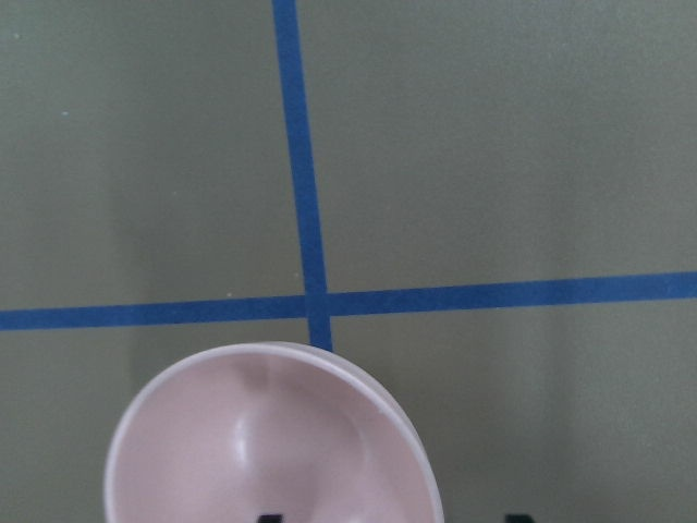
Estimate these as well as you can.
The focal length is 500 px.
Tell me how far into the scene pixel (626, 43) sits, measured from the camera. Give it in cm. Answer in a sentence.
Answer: Measured from the camera, pixel (626, 43) is 18.6 cm away.
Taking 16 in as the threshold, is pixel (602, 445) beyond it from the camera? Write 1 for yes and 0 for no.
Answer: 0
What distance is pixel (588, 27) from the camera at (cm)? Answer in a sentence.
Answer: From the viewpoint of this photo, pixel (588, 27) is 18.8 cm away.
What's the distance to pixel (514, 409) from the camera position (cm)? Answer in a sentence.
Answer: Pixel (514, 409) appears at a camera distance of 20.3 cm.
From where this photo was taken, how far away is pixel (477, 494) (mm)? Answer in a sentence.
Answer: The depth of pixel (477, 494) is 208 mm.
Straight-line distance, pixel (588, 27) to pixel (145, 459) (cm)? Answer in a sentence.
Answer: The vector from pixel (588, 27) to pixel (145, 459) has a length of 23.1 cm.
